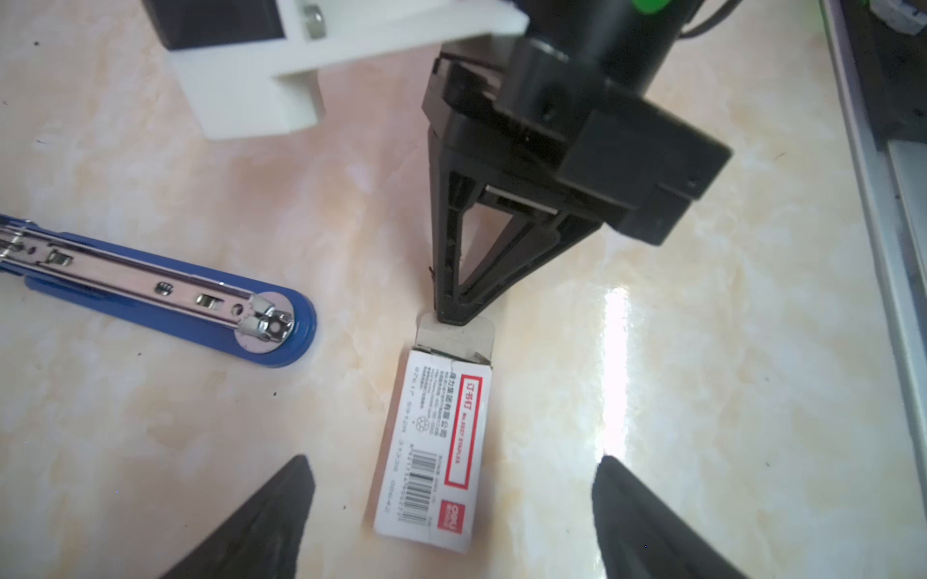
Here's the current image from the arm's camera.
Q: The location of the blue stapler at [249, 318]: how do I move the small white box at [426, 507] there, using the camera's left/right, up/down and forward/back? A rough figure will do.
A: Left 8 centimetres, then up 8 centimetres, then forward 0 centimetres.
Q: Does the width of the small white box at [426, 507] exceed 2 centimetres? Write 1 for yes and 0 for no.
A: 1
